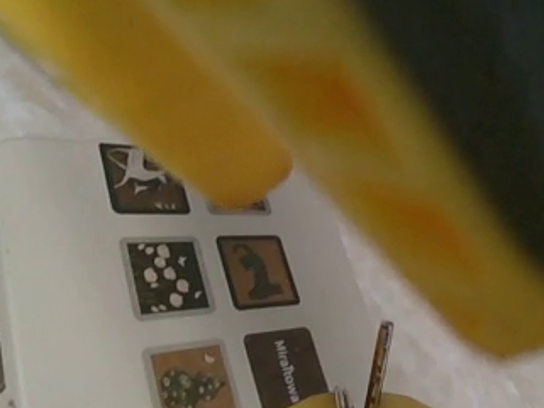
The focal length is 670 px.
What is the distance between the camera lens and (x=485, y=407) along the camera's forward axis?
0.50 metres

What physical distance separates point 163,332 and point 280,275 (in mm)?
73

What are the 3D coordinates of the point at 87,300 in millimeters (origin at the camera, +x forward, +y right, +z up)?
(280, -73, -39)

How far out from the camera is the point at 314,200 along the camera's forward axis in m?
0.38

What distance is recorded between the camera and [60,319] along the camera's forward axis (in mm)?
271

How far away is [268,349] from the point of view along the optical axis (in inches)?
12.30

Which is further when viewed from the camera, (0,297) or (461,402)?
(461,402)

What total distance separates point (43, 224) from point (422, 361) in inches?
12.02

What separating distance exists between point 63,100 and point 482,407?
0.37 meters

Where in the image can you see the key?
(377, 366)

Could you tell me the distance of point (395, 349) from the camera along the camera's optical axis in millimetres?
476

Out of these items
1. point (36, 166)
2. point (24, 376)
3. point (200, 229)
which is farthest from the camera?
point (200, 229)

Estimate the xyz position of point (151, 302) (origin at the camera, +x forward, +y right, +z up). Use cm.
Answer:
(29.4, -5.0, -4.2)

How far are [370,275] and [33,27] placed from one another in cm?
43.7

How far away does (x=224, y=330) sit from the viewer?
1.003ft

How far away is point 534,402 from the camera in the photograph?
1.743 feet

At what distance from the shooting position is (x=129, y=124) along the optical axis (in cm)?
9.5

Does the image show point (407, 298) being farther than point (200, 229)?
Yes
